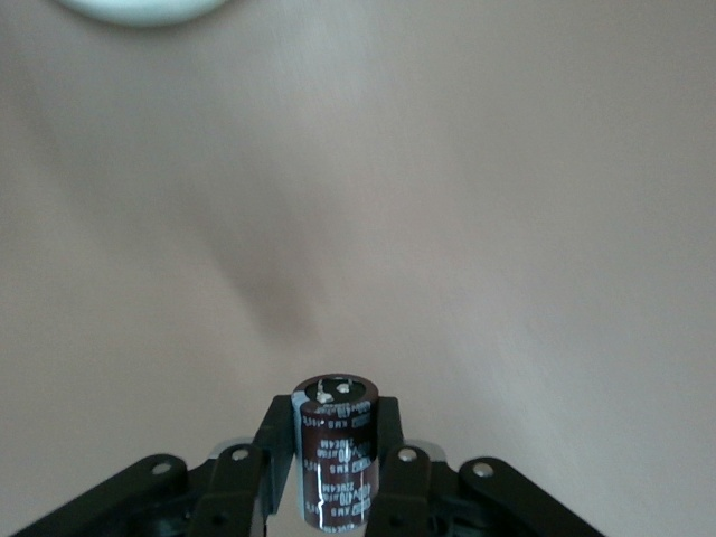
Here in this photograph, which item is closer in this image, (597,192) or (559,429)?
(597,192)

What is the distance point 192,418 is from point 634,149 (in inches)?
11.33

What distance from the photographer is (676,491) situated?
0.862 ft

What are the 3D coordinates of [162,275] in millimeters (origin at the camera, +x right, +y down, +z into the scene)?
(-110, 1, 238)

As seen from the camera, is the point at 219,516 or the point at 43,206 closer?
the point at 219,516

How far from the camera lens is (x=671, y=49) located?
22.0 centimetres

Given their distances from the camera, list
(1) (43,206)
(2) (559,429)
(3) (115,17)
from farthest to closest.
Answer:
(2) (559,429) → (1) (43,206) → (3) (115,17)

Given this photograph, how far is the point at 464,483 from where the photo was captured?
10.8 centimetres

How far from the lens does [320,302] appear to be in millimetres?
241

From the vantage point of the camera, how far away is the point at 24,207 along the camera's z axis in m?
0.231

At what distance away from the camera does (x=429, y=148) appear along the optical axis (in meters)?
0.228

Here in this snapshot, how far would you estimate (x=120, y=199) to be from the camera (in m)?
0.231

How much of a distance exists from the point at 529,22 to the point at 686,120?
0.320 feet

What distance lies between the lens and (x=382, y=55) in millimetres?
220

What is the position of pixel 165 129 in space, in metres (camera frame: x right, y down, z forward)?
(-0.103, -0.075, 0.225)

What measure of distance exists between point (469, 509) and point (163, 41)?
0.243 meters

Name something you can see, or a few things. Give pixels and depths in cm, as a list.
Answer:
- electrolytic capacitor (336,458): 14.3 cm
